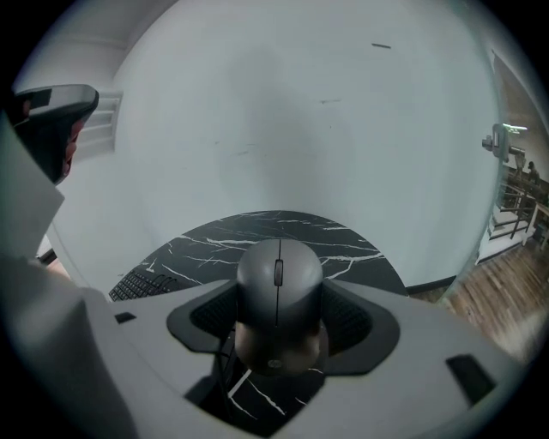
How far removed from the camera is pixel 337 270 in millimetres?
260

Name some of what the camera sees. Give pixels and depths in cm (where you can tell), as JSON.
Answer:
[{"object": "black keyboard", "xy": [141, 279]}, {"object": "grey mouse", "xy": [279, 283], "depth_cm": 8.8}, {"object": "black marble table", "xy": [344, 236], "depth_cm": 36.1}]

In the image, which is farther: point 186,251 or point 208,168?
point 208,168

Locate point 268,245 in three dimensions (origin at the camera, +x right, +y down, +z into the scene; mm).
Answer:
(-7, 23, 101)

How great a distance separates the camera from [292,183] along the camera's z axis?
55.1cm

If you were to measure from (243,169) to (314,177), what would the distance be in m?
0.323

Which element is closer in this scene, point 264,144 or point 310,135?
point 310,135

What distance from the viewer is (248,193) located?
0.622 meters

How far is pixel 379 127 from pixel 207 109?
747 mm

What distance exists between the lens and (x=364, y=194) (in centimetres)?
48.0

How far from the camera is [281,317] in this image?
8.2cm

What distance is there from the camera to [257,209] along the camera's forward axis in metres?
0.648

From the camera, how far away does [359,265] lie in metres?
0.257

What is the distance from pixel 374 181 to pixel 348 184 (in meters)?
0.112

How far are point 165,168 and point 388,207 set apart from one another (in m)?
1.289

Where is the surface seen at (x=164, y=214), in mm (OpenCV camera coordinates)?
(-952, -21, 897)

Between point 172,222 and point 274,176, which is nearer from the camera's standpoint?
point 274,176

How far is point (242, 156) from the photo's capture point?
1.790 feet
